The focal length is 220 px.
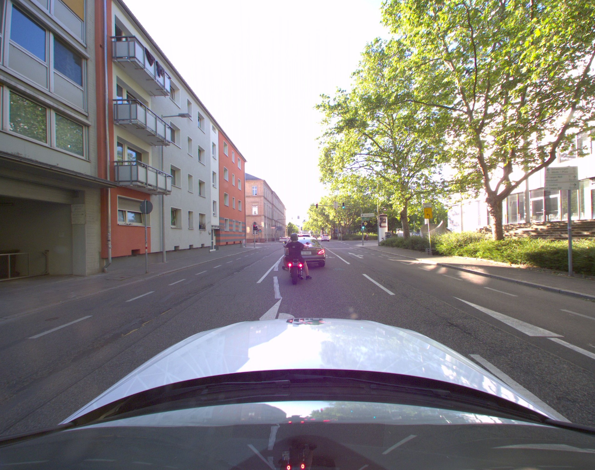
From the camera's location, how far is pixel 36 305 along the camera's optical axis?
215 inches

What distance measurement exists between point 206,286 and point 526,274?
10.9m

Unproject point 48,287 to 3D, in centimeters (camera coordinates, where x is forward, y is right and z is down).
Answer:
(708, -804, 170)

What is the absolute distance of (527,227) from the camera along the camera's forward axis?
1679cm

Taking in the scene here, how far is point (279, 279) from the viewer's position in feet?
25.0

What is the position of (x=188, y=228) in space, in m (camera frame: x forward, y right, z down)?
(16.61, -8.43, -0.41)

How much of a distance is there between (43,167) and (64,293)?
378 cm

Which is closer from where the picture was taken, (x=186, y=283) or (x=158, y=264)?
(x=186, y=283)

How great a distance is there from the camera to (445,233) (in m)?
17.1

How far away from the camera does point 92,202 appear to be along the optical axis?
30.1 feet

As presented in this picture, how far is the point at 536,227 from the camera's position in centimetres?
1613

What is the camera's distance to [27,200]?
9047 mm

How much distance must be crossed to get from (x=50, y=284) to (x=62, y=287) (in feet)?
2.94

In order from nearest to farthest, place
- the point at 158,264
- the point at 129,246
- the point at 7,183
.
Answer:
the point at 7,183 < the point at 129,246 < the point at 158,264

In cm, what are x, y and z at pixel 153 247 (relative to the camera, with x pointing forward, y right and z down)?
(1252, -835, 78)

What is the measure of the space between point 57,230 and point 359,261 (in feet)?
45.1

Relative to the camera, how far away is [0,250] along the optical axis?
8.50m

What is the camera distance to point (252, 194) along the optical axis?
1927 inches

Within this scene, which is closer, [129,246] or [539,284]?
[539,284]

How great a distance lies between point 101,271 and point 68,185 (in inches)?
140

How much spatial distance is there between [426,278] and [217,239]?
63.8ft

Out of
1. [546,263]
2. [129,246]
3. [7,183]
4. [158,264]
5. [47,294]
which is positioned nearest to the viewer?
[47,294]

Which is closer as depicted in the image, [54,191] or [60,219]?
[54,191]
